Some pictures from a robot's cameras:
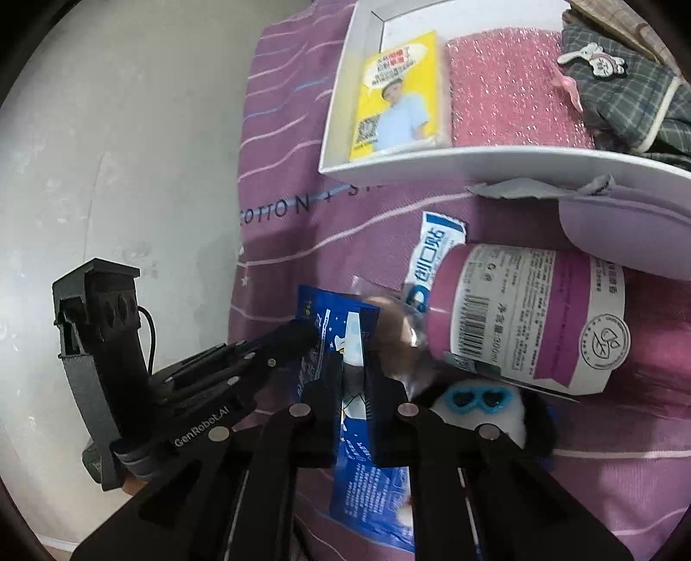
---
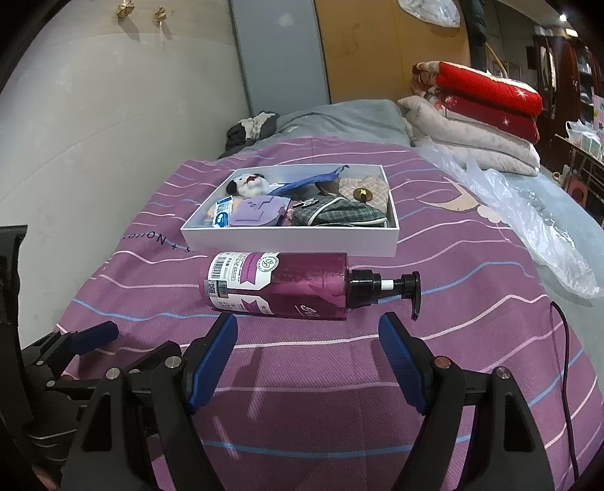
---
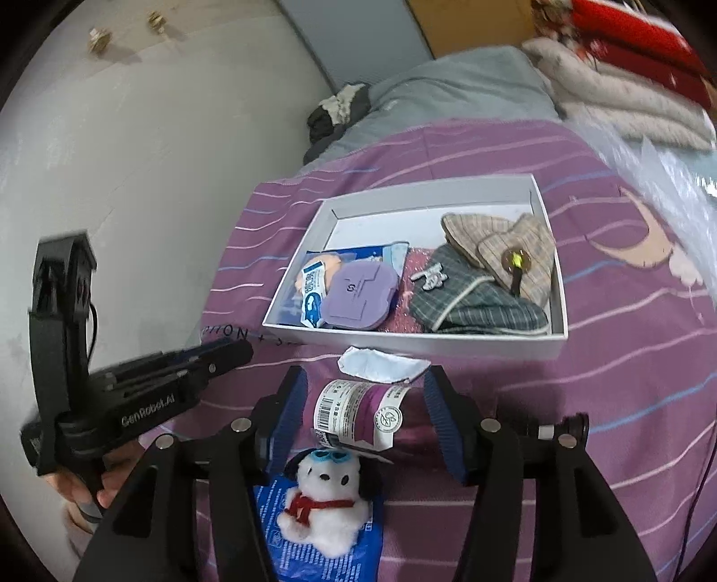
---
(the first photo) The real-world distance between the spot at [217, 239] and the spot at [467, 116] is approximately 39.4 cm.
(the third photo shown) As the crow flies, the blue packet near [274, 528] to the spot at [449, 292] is 23.4 cm.
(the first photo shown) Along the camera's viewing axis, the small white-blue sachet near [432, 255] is 12.0 cm out.
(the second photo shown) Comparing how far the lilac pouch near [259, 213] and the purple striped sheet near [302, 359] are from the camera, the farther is the lilac pouch.
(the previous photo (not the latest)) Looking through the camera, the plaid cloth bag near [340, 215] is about 23.5 cm away.
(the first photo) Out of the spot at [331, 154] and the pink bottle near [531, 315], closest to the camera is the pink bottle near [531, 315].
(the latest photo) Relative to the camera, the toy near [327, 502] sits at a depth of 13.4 cm.
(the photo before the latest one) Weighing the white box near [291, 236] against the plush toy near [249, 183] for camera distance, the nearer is the white box.
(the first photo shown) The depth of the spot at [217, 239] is 38.2 cm.
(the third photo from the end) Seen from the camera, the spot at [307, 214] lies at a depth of 17.5 cm.
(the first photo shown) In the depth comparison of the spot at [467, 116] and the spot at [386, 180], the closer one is the spot at [467, 116].
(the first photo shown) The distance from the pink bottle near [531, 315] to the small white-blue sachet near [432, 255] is 6.2 cm.
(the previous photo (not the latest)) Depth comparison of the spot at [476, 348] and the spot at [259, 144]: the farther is the spot at [259, 144].
